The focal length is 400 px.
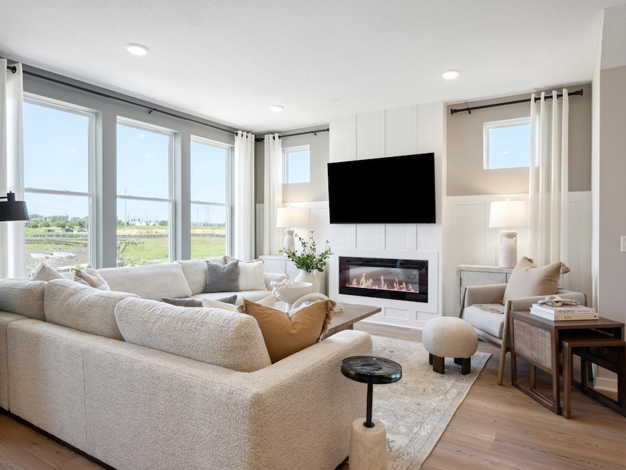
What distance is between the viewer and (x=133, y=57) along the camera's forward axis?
141 inches

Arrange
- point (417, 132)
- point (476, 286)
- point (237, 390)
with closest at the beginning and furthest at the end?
1. point (237, 390)
2. point (476, 286)
3. point (417, 132)

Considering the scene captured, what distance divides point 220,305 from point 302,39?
2.29 meters

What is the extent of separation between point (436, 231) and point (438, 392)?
2.33 metres

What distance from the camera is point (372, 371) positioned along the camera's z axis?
5.51 feet

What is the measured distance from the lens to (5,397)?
2.42 metres

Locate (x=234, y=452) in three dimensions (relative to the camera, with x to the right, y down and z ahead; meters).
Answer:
(-0.27, 0.75, 1.37)

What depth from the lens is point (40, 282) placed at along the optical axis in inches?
99.1

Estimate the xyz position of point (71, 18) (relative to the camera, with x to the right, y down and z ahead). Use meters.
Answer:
(-1.76, -1.58, 2.92)

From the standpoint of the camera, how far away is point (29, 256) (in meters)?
3.89

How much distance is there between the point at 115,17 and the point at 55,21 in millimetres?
486

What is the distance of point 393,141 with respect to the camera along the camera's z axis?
5036 mm

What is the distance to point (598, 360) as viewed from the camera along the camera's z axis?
8.74ft

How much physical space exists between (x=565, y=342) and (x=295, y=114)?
4094mm

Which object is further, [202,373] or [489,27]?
[489,27]

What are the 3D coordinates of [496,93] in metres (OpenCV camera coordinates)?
(2.08, -1.60, 4.46)

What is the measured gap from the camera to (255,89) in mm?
4354

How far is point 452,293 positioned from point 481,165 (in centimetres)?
159

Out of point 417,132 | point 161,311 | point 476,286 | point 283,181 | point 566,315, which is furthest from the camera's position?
point 283,181

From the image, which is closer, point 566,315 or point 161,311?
point 161,311

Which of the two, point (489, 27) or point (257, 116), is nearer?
point (489, 27)

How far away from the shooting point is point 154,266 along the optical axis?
4.40 m

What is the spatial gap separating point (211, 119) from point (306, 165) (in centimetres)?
153
